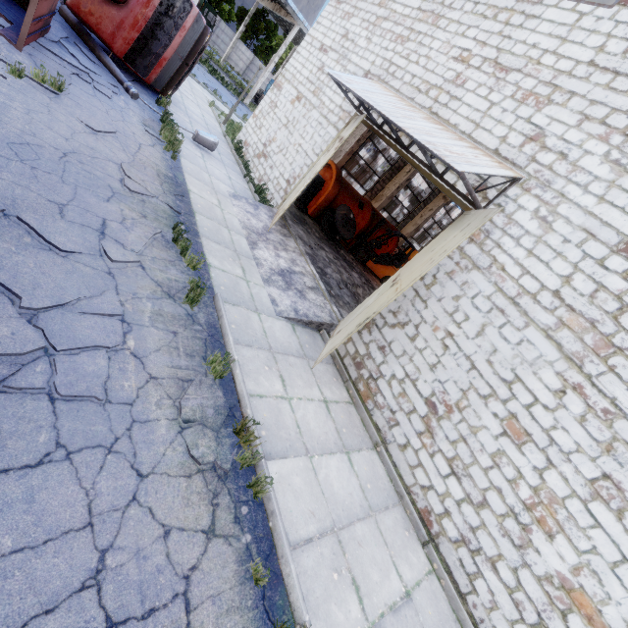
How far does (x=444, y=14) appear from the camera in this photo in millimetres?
8594

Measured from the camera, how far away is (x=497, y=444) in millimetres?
5379

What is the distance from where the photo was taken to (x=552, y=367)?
5.15 metres

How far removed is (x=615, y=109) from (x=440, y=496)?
24.7 feet

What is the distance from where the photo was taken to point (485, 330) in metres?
5.95

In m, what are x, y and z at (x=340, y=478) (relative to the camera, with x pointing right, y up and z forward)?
(0.41, -2.60, 4.96)

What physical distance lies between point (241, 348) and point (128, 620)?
3470mm

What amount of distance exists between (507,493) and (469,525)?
0.88m

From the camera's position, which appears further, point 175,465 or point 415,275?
point 415,275

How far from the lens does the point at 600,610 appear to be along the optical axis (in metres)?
4.19

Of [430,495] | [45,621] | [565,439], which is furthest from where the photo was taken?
[430,495]

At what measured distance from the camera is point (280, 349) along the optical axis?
6180 mm

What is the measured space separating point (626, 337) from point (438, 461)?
11.7 feet

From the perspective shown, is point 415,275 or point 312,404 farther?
point 312,404

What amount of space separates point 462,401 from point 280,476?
12.2 ft

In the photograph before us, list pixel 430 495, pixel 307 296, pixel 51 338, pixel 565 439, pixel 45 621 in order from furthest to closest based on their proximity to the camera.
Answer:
pixel 307 296 → pixel 430 495 → pixel 565 439 → pixel 51 338 → pixel 45 621

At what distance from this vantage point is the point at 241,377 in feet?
15.4

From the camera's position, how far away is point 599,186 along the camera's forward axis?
17.6 ft

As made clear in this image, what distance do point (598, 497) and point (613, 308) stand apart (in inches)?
109

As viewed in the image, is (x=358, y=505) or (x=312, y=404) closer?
(x=358, y=505)

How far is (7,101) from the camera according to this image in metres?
5.31

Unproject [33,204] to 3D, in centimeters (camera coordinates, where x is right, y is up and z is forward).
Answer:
(-381, 149, 427)

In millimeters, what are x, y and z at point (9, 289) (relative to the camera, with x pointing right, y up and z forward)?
(-3127, 247, 3223)
